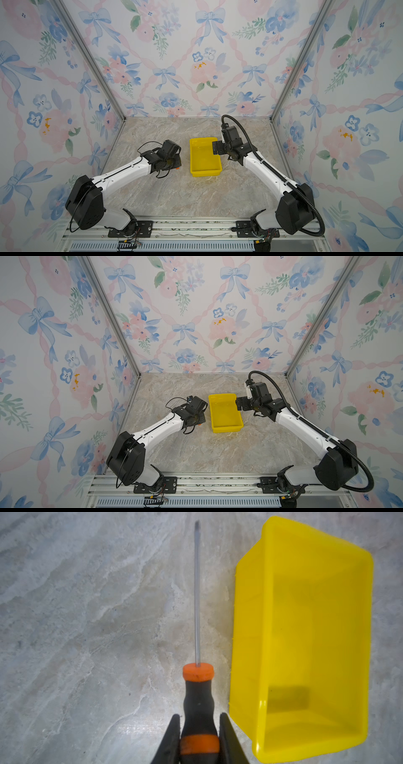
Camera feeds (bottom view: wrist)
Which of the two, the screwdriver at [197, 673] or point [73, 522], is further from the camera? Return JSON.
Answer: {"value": "point [73, 522]"}
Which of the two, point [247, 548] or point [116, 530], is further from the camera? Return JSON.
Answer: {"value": "point [247, 548]"}
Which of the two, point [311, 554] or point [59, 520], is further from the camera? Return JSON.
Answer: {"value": "point [311, 554]"}
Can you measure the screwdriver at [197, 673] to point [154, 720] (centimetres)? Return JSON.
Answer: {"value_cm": 14.0}
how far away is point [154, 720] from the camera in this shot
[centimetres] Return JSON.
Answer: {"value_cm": 18.5}
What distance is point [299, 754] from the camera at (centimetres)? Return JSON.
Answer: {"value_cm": 15.8}
